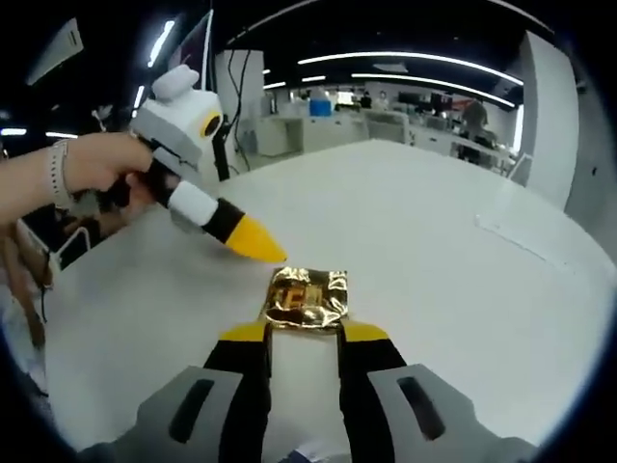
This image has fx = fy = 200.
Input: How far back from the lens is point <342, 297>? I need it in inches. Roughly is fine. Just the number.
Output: 6
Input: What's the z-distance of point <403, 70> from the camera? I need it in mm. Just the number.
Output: 3499
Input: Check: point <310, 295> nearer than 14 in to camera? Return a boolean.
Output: True
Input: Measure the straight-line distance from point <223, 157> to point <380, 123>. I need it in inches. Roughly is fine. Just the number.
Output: 61
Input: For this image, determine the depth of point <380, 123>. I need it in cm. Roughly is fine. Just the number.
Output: 153
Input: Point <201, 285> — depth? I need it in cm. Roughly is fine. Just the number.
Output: 17
